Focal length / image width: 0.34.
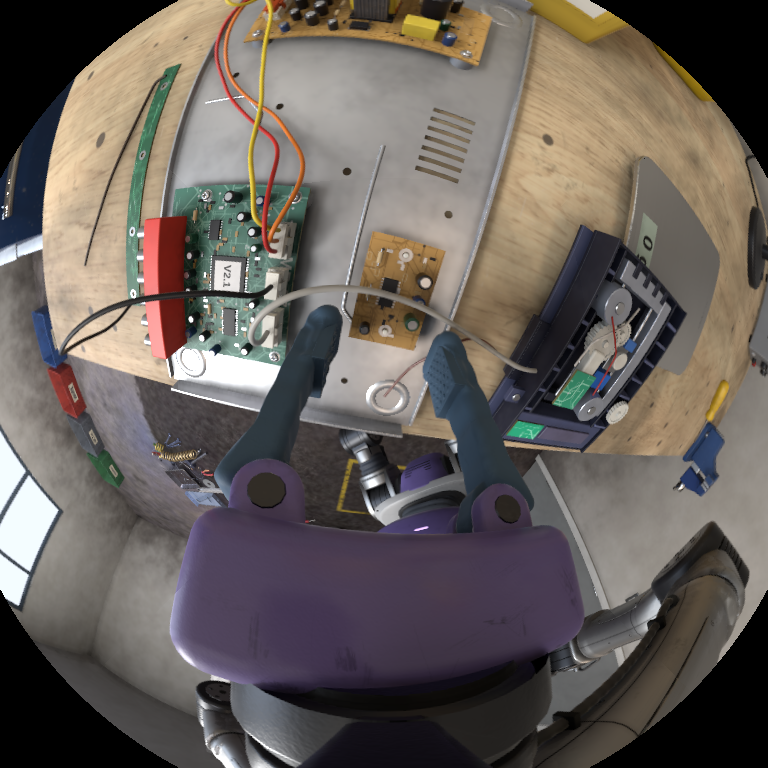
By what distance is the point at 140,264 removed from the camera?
0.396ft

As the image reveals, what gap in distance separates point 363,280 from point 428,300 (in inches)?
1.48

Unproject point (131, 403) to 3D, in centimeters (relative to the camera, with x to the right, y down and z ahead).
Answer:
(-182.6, 14.1, 126.9)

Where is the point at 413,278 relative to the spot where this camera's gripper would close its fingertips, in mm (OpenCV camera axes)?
(15, -36, -1)

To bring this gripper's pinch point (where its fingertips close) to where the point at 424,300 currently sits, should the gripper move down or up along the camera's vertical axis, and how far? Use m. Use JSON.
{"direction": "up", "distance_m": 0.023}

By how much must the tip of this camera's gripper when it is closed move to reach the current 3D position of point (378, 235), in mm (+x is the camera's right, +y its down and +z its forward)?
(-3, -55, -14)

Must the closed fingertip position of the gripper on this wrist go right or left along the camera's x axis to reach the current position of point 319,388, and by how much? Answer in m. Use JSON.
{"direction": "left", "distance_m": 0.027}

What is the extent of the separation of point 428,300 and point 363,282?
0.123 ft

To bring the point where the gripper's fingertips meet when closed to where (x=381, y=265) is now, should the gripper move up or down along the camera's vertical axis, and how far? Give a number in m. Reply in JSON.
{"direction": "up", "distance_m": 0.042}

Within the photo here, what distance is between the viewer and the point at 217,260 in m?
0.118

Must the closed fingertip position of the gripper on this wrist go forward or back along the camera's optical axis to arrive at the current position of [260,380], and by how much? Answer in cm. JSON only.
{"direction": "forward", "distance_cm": 4.1}

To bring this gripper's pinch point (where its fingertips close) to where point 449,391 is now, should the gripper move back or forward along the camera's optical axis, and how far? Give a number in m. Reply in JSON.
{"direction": "back", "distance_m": 0.027}

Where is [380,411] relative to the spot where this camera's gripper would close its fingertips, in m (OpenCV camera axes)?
(-0.003, 0.041, 0.058)

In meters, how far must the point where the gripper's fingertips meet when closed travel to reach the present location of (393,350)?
0.034

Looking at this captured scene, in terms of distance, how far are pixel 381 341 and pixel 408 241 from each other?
0.196 feet

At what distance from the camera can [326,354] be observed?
0.098m

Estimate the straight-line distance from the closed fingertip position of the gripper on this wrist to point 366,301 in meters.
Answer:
0.027

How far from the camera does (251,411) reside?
1.322 m

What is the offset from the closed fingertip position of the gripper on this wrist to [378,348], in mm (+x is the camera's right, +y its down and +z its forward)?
(-4, -2, 32)

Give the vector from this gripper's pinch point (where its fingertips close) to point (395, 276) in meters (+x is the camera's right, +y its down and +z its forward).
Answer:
(0.006, -0.037, -0.001)
